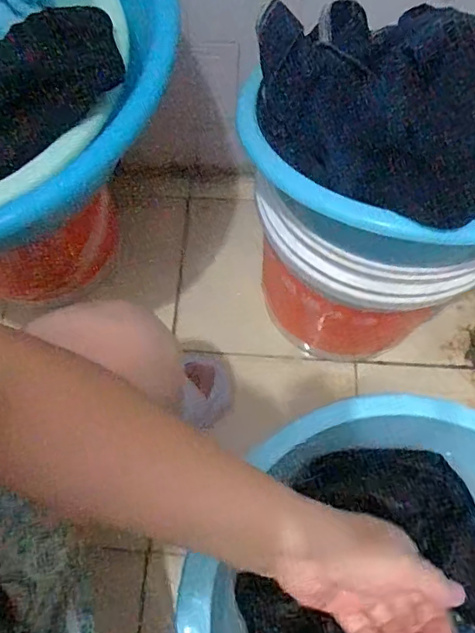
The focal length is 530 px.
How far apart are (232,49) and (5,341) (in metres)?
0.603

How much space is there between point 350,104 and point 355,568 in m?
0.415

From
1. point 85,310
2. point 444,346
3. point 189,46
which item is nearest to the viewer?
point 85,310

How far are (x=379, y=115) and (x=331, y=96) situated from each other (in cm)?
5.4

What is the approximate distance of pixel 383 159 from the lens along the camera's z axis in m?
0.554

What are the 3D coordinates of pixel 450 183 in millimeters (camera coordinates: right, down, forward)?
(217, -138, 549)

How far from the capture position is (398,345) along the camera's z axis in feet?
2.872

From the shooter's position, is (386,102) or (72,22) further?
(386,102)

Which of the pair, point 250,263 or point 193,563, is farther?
point 250,263

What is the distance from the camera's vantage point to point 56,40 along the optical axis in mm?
429

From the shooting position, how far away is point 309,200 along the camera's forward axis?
1.478 ft

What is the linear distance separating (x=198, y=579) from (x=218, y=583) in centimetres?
3.9

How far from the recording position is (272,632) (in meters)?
0.455

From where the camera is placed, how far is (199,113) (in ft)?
2.766

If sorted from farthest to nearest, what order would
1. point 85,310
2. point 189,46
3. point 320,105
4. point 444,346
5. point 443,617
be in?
point 444,346 > point 189,46 > point 320,105 > point 85,310 > point 443,617

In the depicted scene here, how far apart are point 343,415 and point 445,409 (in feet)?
0.288

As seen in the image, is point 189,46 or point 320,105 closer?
point 320,105

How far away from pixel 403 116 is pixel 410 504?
37.8 centimetres

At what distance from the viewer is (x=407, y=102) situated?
531 millimetres

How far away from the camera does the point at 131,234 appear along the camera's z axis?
951 millimetres

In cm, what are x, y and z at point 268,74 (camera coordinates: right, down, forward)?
(2.9, -23.4, 49.7)

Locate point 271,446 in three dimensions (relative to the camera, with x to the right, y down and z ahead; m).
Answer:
(0.029, 0.112, 0.472)

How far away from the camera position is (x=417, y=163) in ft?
1.809
